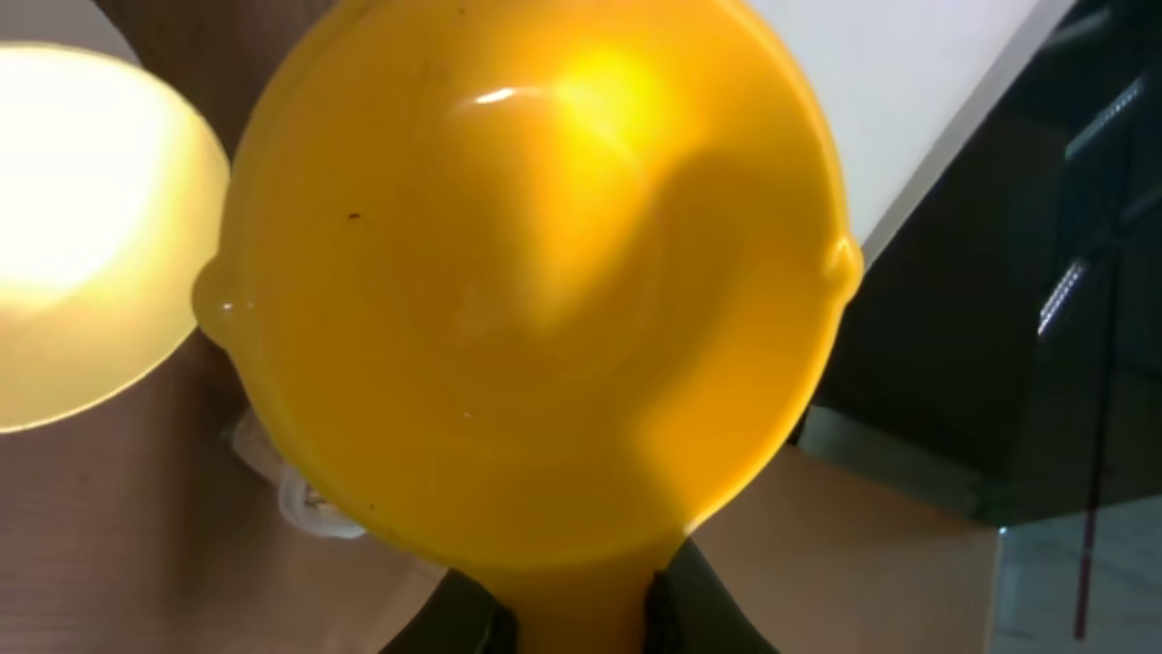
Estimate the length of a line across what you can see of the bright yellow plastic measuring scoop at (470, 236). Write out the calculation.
Actual size: about 8.0 cm
Endpoints: (253, 114), (796, 420)
Size in the image = sqrt((796 - 253)^2 + (420 - 114)^2) = 623 px
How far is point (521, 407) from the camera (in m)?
0.087
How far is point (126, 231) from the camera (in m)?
0.222
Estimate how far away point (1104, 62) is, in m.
2.197
